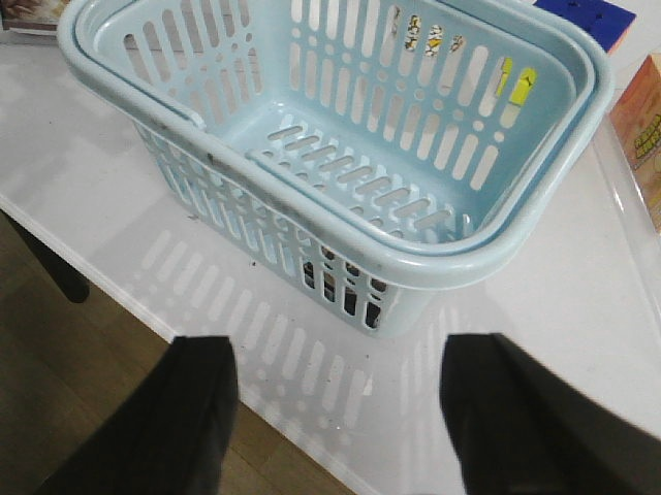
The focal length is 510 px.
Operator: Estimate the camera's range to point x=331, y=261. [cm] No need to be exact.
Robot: Point x=331, y=261 sits about 33 centimeters away.
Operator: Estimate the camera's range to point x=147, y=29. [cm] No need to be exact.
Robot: Point x=147, y=29 sits about 41 centimeters away.
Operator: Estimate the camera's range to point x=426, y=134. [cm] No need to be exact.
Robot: Point x=426, y=134 sits about 46 centimeters away.
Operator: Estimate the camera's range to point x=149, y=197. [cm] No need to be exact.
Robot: Point x=149, y=197 sits about 48 centimeters away.
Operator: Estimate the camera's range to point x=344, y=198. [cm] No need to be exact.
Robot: Point x=344, y=198 sits about 48 centimeters away.
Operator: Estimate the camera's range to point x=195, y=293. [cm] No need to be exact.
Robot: Point x=195, y=293 sits about 43 centimeters away.
